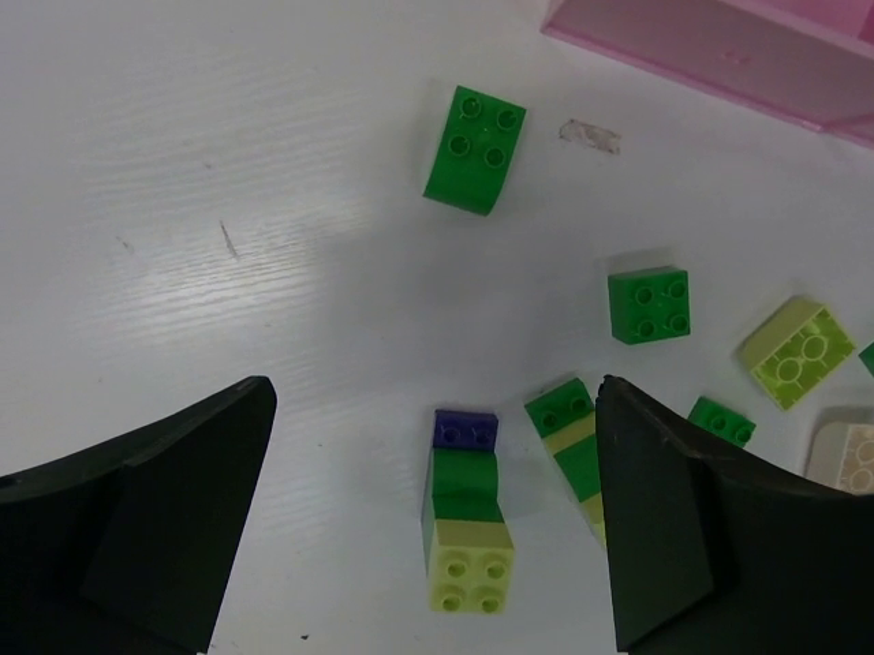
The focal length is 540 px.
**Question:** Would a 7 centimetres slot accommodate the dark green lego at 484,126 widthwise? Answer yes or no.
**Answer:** Yes

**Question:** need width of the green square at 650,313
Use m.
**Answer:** 0.035 metres

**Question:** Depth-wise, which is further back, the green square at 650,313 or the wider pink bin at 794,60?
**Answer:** The green square

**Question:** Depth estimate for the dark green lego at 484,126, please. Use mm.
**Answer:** 226 millimetres

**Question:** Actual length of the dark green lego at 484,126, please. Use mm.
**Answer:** 47 millimetres

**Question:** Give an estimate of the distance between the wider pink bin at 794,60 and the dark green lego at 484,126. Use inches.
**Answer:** 4.6 inches

